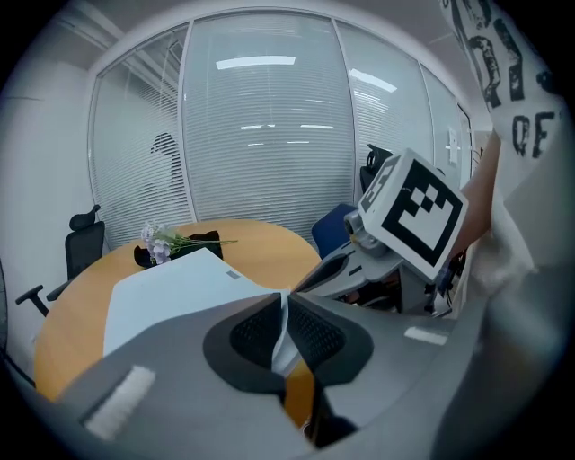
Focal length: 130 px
Query: Depth of pixel (311, 234) minus depth of pixel (195, 240)? (in inches)
Result: Approx. 20.1 in.
Query: How far away does pixel (401, 199) sit from the point where this was shot? (in inches)
Result: Approx. 2.6 in.
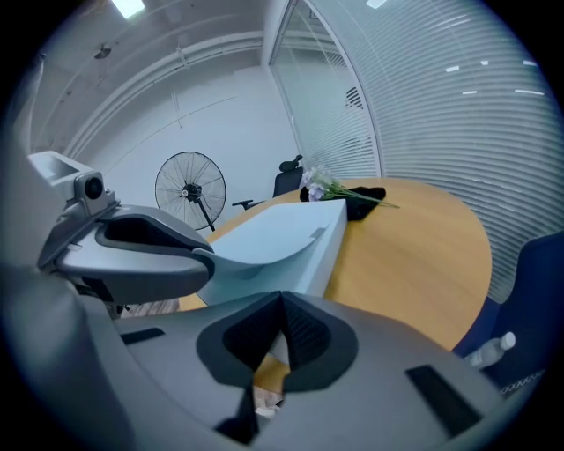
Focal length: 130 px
Query: How far away does pixel (230, 189) sit from the point where this was shot? (in inches)
Result: Approx. 65.8 in.
